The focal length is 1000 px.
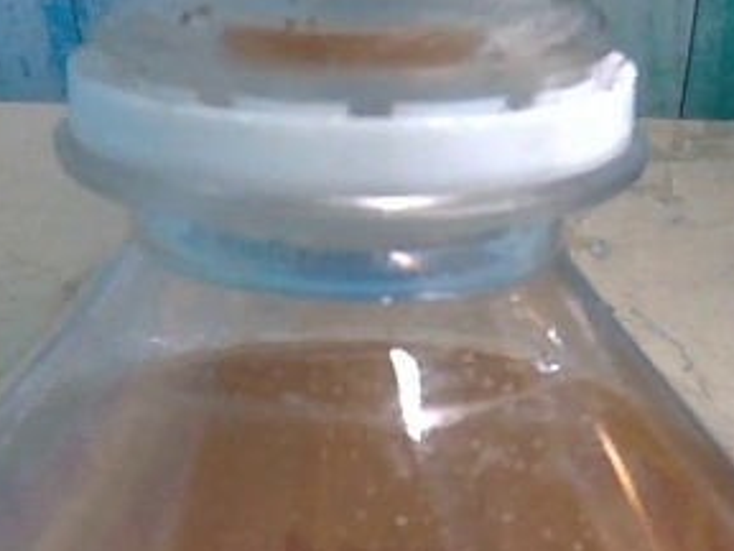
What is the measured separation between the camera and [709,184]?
0.505 metres

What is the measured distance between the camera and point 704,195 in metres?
0.492

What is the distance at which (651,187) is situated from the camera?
504 millimetres

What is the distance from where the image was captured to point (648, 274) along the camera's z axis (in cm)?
41.7

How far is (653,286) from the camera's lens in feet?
1.335

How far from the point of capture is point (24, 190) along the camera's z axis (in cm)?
52.2
